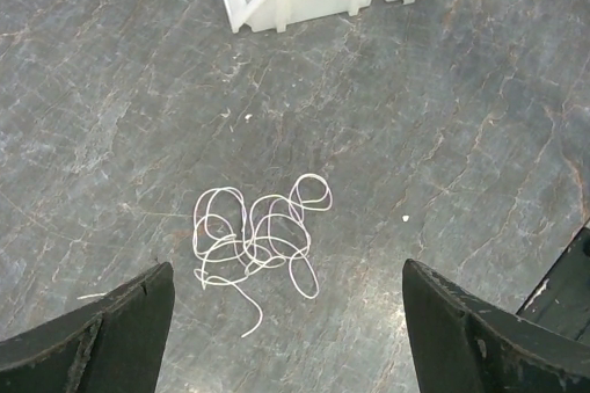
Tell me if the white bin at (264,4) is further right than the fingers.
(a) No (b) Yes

(a) No

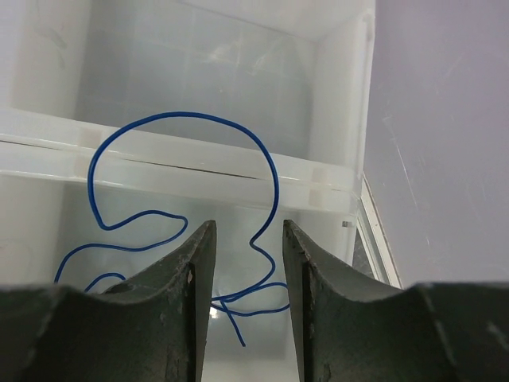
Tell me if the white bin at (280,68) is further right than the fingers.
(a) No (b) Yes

(b) Yes

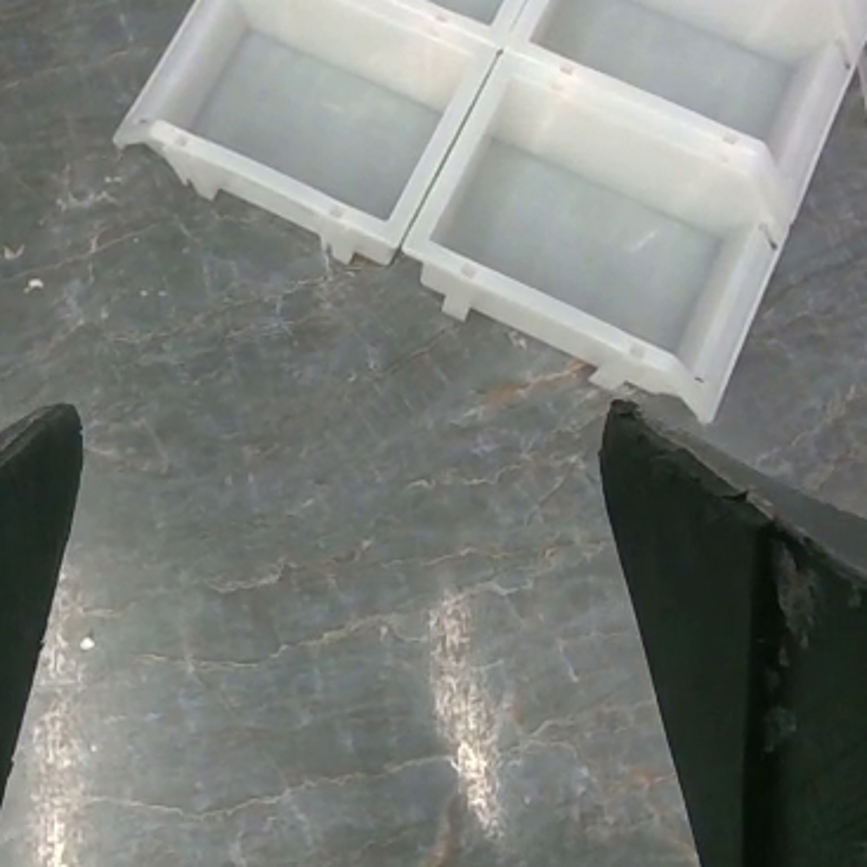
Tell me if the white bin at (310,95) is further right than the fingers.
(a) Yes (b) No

(b) No

